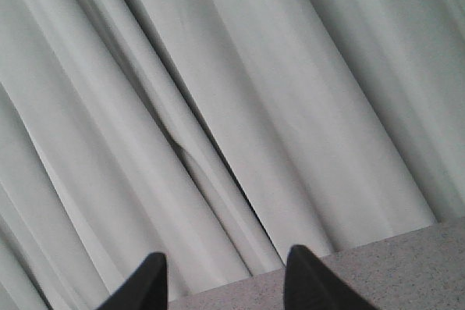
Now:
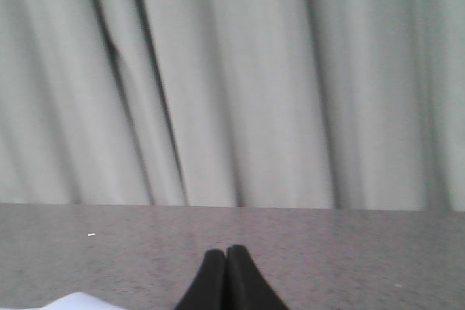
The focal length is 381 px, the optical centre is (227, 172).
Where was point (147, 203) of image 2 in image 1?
[246, 276]
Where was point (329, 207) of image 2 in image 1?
[429, 224]
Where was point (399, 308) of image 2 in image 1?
out of view
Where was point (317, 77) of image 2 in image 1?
[361, 103]
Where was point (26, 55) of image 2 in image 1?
[106, 181]
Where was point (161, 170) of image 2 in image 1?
[247, 241]
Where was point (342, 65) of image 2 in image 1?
[381, 83]
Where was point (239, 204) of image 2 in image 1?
[335, 250]
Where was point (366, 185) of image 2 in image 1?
[460, 188]
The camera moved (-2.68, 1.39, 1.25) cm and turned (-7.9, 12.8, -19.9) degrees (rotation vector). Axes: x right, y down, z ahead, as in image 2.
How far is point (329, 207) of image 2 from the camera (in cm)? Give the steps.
Match in image 1: (429, 224)
Lens distortion: small
With the camera's turn undone = (429, 224) rotated by (7.9, -12.8, 19.9) degrees = (311, 215)
Shift in x = 311 − 329 = -18 px
Pixels from centre = 311 − 227 = 84 px
Depth = (focal length × move right − pixels from centre × move ahead) ÷ shift = (381 × (-2.68) − 84 × 1.25) ÷ (-18) = (-1021.08 − 105) ÷ (-18) = -1126.08 ÷ (-18) = 62.6 cm
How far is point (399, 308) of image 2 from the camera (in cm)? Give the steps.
Match in image 1: out of view, so can't triangulate
Estimated depth ≈ 38.9 cm
